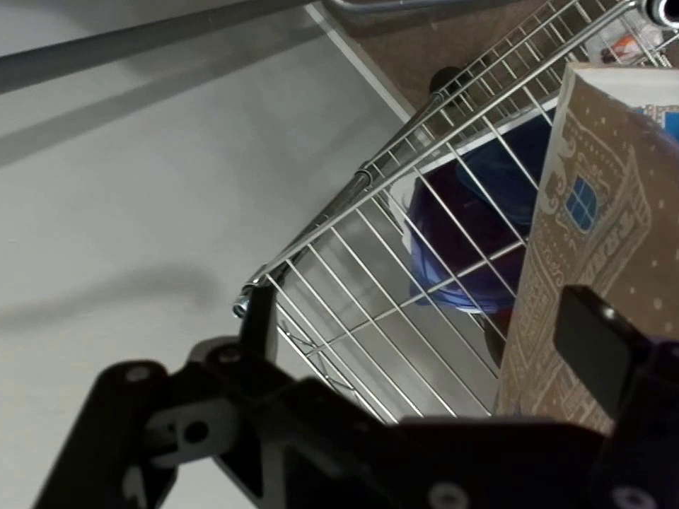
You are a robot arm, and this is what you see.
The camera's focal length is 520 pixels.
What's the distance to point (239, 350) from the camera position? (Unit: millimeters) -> 116
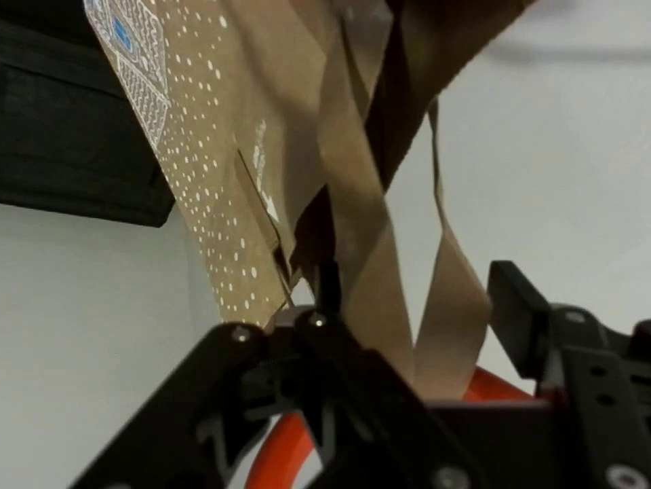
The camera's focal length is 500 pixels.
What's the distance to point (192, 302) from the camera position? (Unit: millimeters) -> 1361
